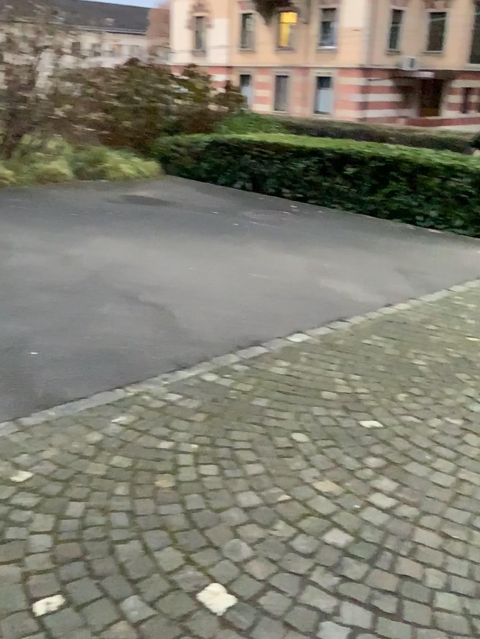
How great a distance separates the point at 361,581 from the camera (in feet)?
7.31

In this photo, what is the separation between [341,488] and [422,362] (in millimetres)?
1547

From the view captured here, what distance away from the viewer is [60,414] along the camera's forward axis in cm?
319

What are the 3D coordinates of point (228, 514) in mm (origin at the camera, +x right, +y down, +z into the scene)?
(-42, 719, 2533)

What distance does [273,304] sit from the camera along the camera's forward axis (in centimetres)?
495

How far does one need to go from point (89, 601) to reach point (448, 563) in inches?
47.0

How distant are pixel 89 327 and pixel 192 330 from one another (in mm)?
653

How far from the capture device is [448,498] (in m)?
2.73

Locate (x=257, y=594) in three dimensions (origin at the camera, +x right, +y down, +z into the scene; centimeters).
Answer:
(5, 86, 214)

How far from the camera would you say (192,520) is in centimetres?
248

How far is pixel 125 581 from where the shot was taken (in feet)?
7.06

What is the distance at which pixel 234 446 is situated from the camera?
3009 millimetres

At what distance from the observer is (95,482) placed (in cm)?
267

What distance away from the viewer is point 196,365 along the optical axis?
151 inches

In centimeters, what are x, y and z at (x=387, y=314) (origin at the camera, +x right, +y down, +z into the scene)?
(104, -4, 491)
